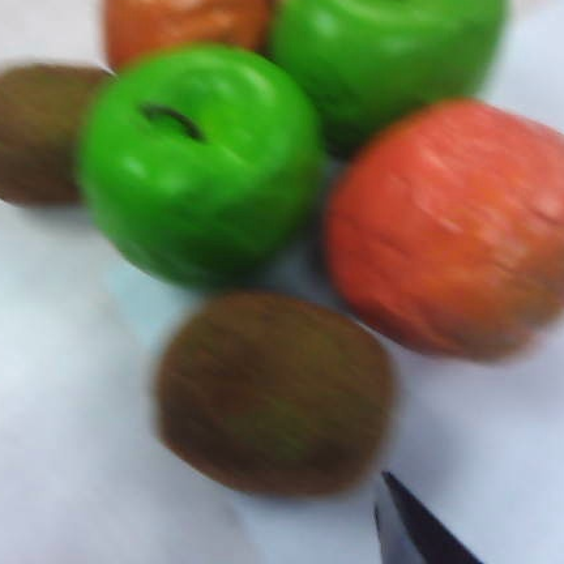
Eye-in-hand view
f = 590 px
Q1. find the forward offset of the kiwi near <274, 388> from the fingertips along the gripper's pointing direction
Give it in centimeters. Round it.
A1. Approximately 5 centimetres.

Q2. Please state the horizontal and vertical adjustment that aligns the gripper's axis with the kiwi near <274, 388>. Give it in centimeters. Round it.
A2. 3 centimetres to the right and 3 centimetres down.

